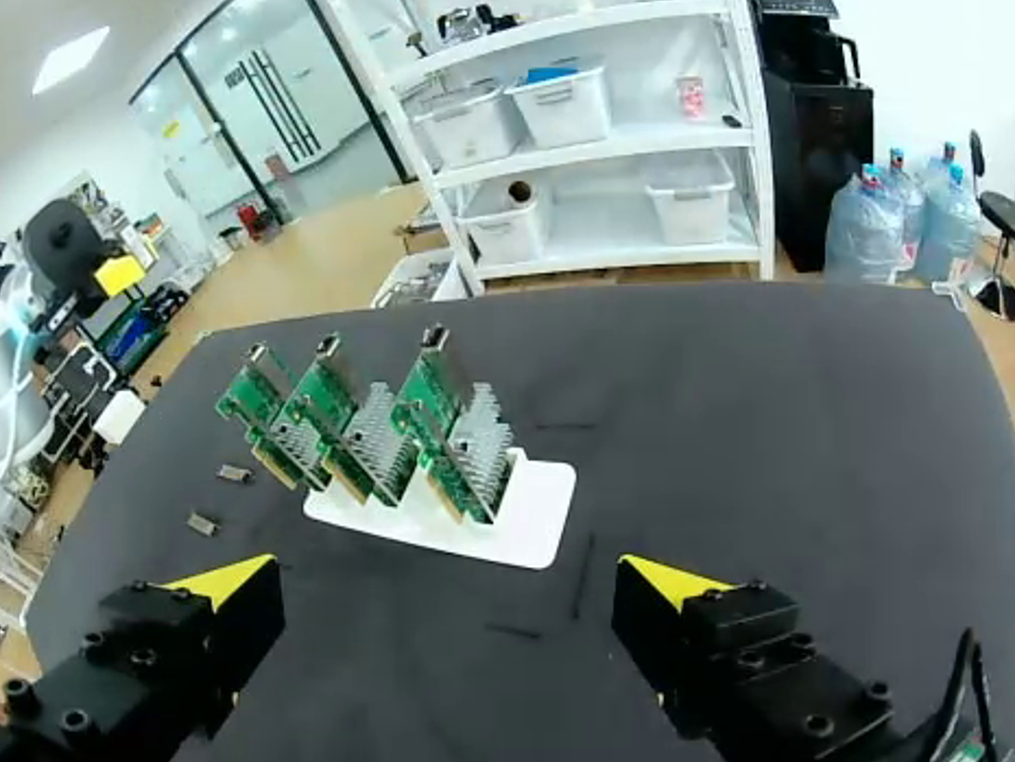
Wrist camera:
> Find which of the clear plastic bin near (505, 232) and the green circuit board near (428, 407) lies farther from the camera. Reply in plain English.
Probably the clear plastic bin.
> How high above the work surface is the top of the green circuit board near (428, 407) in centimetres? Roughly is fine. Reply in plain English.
Its top is 15 cm up.
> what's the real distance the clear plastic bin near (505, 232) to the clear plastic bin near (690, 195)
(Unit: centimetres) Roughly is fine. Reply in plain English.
Roughly 66 cm in a straight line.
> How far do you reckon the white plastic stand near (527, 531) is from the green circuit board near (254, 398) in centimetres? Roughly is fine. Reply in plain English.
~21 cm
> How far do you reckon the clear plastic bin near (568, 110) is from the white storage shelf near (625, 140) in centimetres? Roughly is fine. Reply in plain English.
Roughly 19 cm in a straight line.
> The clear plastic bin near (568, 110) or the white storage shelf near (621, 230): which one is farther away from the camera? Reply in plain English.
The white storage shelf is further.
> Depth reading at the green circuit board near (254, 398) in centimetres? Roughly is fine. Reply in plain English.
I'd estimate 30 cm.
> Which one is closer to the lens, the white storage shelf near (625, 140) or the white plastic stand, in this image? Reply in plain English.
Pretty sure it's the white plastic stand.
